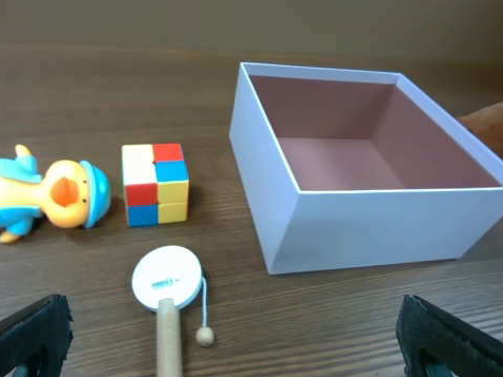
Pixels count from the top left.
Supposing the image were spun a quarter turn twice, would the two-by-two coloured cube at x=155, y=178 lie to the right or left of the glossy yellow-and-blue toy?
(A) left
(B) right
A

If something struck the two-by-two coloured cube at x=155, y=178 on its right as seen in the photo, would the two-by-two coloured cube at x=155, y=178 move toward the edge or the middle of the frame?
(A) the edge
(B) the middle
A

